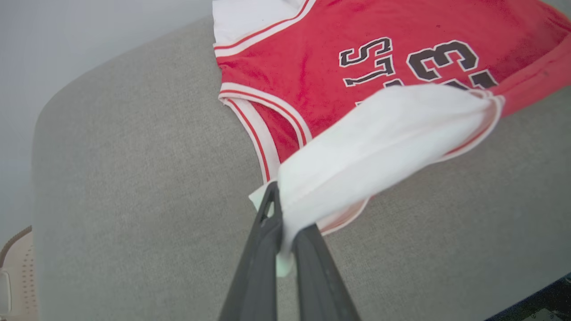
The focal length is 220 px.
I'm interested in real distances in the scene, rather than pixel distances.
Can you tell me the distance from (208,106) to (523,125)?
370 millimetres

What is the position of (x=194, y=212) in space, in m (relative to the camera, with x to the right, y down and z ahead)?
(-0.102, 0.068, 0.247)

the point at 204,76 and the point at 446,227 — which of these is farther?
the point at 204,76

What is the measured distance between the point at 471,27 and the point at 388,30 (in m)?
0.104

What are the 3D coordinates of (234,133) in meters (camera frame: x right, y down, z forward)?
(-0.061, -0.025, 0.273)

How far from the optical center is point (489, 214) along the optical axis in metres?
0.212

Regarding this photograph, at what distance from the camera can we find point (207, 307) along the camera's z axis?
0.214 metres

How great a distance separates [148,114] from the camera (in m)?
0.303

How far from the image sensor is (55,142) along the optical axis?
31.7 centimetres

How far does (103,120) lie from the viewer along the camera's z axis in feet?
1.027

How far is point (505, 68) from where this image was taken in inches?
9.48

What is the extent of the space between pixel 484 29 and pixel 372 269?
12.58 inches

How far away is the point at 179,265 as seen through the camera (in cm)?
23.0

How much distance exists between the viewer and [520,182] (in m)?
0.217

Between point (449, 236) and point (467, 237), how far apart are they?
1.8 cm

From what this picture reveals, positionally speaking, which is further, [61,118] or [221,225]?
[61,118]
